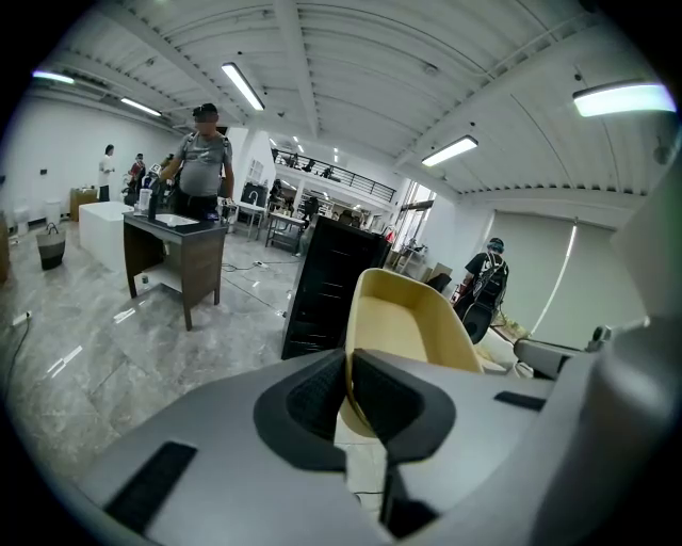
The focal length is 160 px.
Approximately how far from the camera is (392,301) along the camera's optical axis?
0.187 metres

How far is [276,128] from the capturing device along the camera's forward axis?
2779 mm

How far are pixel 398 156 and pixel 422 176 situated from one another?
0.759 metres

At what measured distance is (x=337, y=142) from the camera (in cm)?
304.4

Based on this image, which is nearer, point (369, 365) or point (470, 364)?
point (369, 365)

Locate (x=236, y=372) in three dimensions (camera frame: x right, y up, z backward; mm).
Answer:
(-696, -662, -840)

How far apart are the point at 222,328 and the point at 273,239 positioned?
9.749 ft

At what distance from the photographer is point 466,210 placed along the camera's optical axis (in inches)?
126.95

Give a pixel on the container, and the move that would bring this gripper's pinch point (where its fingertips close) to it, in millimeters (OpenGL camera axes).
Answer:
(410, 325), offset (69, -7, -58)

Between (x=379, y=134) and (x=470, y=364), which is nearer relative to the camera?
(x=470, y=364)

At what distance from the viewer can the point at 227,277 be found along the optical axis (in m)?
1.797

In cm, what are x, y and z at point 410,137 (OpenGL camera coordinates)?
(119.5, 235.8, -219.1)

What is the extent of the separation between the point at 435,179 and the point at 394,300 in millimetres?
4445

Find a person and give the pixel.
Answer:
(203,160)

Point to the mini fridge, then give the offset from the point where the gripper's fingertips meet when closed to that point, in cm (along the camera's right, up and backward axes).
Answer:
(328, 284), offset (-9.3, -2.4, -89.9)

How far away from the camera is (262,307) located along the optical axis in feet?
5.150

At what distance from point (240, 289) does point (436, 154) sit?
3.297m

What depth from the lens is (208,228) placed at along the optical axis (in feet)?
3.082

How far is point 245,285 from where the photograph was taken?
181.8 centimetres

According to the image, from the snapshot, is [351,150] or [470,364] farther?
[351,150]
